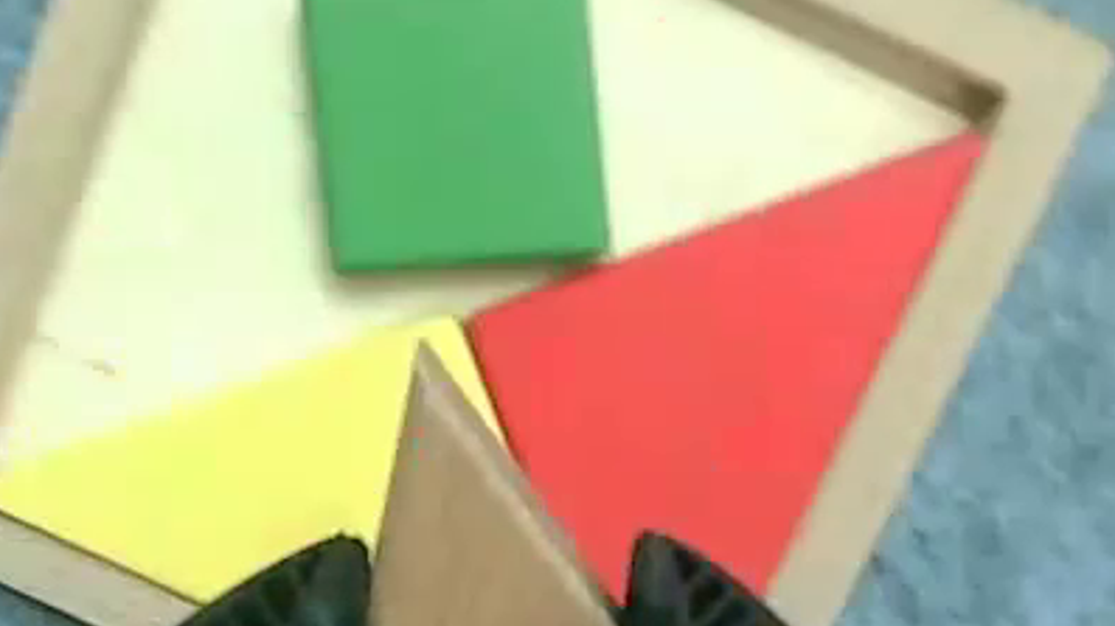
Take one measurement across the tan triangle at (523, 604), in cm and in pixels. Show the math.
Actual span ~ 2.2 cm
Edges: (371, 579), (612, 620)
Span in the image = sqrt((612 - 371)**2 + (620 - 579)**2) = 244 px
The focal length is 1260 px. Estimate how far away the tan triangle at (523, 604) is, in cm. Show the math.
Distance = focal length * actual span / span in the image = 1260 * 2.2 / 244 = 11.4 cm
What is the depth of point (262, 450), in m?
0.162
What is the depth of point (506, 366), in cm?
15.9
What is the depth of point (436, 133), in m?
0.154
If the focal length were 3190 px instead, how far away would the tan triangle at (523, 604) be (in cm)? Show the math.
Distance = focal length * actual span / span in the image = 3190 * 2.2 / 244 = 28.8 cm
